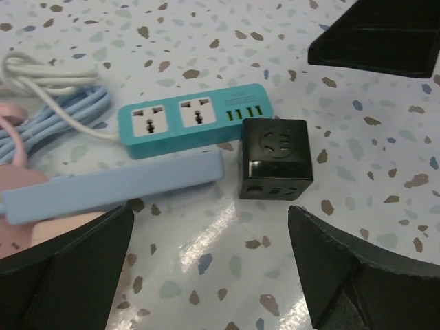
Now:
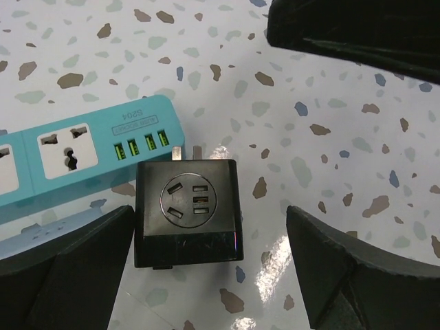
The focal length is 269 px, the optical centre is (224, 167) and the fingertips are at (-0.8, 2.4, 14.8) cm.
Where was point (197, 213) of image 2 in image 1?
[283, 150]
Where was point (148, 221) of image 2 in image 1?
[252, 152]
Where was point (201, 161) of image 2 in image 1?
[285, 120]
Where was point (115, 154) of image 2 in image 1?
[227, 117]
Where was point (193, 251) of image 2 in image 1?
[281, 172]
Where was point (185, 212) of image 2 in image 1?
[275, 149]
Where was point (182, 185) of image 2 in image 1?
[273, 133]
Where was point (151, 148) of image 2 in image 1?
[250, 116]
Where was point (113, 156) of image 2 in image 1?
[226, 118]
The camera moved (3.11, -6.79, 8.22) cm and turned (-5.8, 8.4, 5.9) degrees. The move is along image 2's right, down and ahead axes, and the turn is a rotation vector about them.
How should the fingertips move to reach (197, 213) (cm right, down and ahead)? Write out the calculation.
Match in image 1: (283, 150)
Lens distortion: small
Without the rotation = (283, 150) rotated by (5.8, -8.4, -5.9) degrees = (240, 119)
Shift in y = 119 − 213 = -94 px
Pixels from centre = 119 − 167 = -48 px
Depth = (focal length × move down − pixels from centre × move ahead) ÷ shift = (269 × (-6.79) − (-48) × 8.22) ÷ (-94) = (-1826.51 − (-394.56)) ÷ (-94) = -1431.95 ÷ (-94) = 15.2 cm
Right of the camera = (x − centre x) × depth ÷ focal length = (197 − 224) × 15.2 ÷ 269 = -1.5 cm
Down from the camera = (y − centre y) × depth ÷ focal length = (213 − 167) × 15.2 ÷ 269 = 2.6 cm
From the fingertips = (right, down, depth) − fingertips = (-1.5, 2.6, 15.2) − (-0.8, 2.4, 14.8) = (-0.7, 0.2, 0.4) cm
Between the fingers? yes
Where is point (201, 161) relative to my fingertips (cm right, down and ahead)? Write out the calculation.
Match in image 1: (285, 120)
Lens distortion: small
Without the rotation = (285, 120) rotated by (5.8, -8.4, -5.9) degrees = (239, 89)
Shift in y = 89 − 161 = -72 px
Pixels from centre = 89 − 167 = -78 px
Depth = (focal length × move down − pixels from centre × move ahead) ÷ shift = (269 × (-6.79) − (-78) × 8.22) ÷ (-72) = (-1826.51 − (-641.16)) ÷ (-72) = -1185.35 ÷ (-72) = 16.5 cm
Right of the camera = (x − centre x) × depth ÷ focal length = (201 − 224) × 16.5 ÷ 269 = -1.4 cm
Down from the camera = (y − centre y) × depth ÷ focal length = (161 − 167) × 16.5 ÷ 269 = -0.4 cm
From the fingertips = (right, down, depth) − fingertips = (-1.4, -0.4, 16.5) − (-0.8, 2.4, 14.8) = (-0.6, -2.8, 1.7) cm
Between the fingers? no
